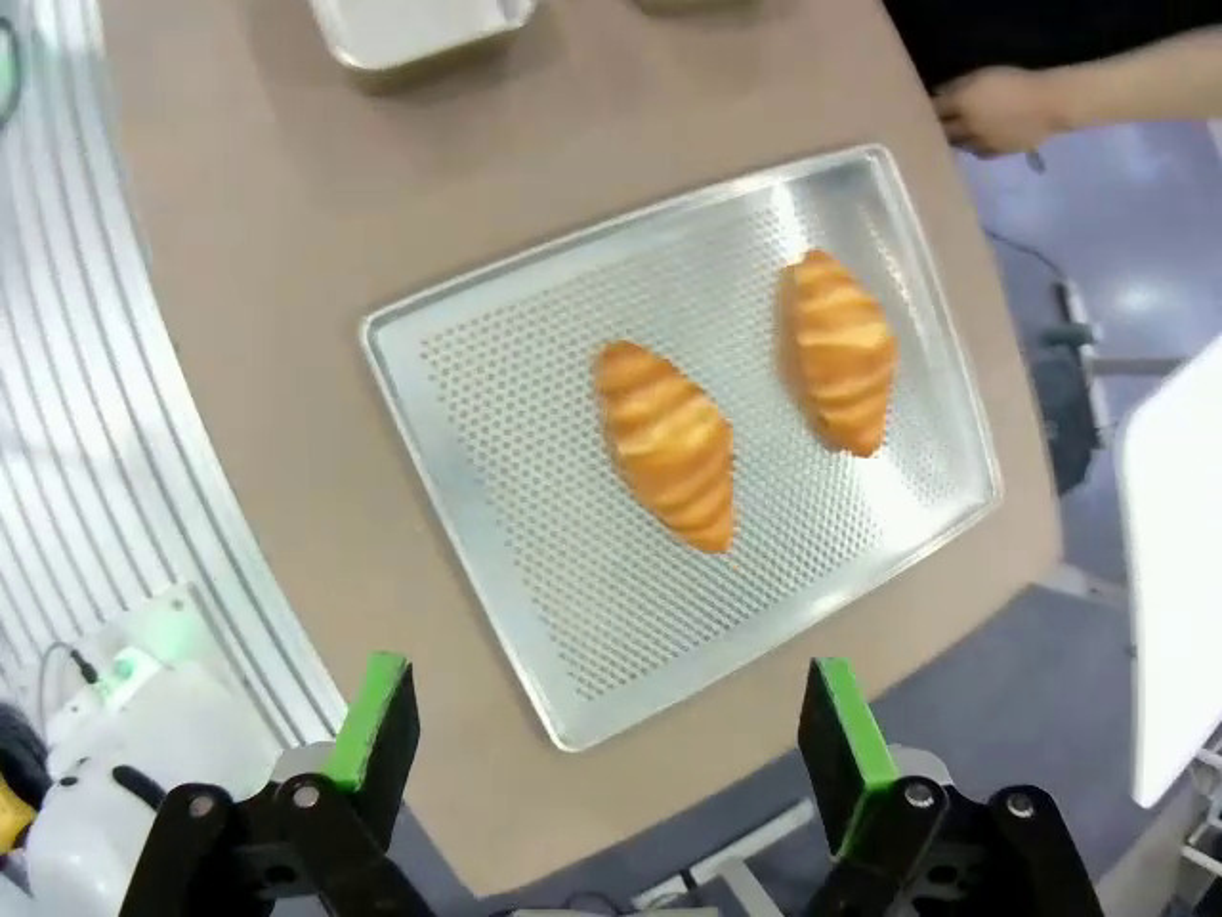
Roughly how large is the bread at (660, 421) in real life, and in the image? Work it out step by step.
True size: about 14.6 cm
Edges: (620, 341), (725, 550)
Apparent size = sqrt((725 - 620)^2 + (550 - 341)^2) = 234 px
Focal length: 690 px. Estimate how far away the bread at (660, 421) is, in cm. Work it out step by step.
Distance = focal length * true size / apparent size = 690 * 14.6 / 234 = 43.1 cm
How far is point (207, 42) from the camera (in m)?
0.341
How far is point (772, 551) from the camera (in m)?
0.473
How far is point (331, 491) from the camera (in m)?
0.396
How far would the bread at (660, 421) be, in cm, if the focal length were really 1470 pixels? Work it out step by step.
Distance = focal length * true size / apparent size = 1470 * 14.6 / 234 = 91.7 cm
